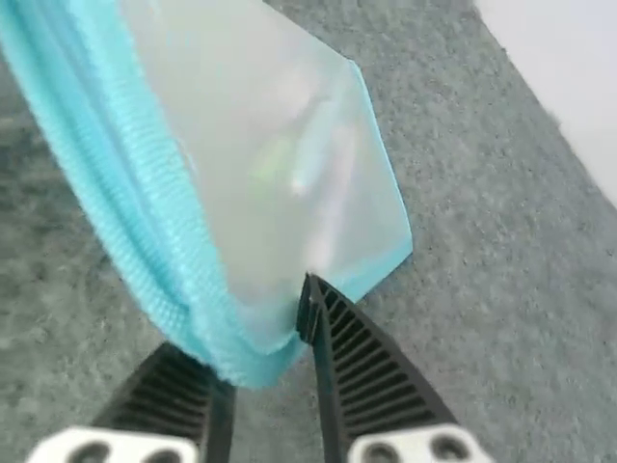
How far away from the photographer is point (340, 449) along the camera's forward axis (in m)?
0.07

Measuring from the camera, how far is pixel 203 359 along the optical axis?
0.10 m

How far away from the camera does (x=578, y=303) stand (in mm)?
334

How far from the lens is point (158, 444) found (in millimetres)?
70

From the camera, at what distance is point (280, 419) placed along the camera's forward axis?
0.688ft

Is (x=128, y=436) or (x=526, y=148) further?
(x=526, y=148)

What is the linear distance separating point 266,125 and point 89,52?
119 millimetres

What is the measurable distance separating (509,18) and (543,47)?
3.7 cm

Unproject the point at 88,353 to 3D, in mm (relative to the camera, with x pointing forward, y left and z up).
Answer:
(184, 97, -51)

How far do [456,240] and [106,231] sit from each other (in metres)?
0.25

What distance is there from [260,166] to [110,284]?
0.09 metres

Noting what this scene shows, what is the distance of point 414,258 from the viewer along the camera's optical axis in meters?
0.28

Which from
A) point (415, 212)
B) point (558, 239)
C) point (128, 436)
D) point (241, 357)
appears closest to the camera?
point (128, 436)

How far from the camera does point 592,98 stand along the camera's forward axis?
0.36 m

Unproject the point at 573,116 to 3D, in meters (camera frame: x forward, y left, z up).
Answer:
(0.374, -0.219, 0.099)

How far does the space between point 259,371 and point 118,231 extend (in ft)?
0.16

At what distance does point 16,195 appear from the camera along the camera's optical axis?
0.606 feet

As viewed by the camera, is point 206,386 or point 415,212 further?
point 415,212

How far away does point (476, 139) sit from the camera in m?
0.32

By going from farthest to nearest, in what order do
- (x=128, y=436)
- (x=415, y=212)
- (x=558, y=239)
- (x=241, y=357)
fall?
1. (x=558, y=239)
2. (x=415, y=212)
3. (x=241, y=357)
4. (x=128, y=436)

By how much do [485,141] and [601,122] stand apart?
5.11 inches

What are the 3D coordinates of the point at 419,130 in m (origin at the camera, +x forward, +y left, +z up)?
(0.298, -0.070, 0.069)

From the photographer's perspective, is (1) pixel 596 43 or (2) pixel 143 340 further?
(1) pixel 596 43
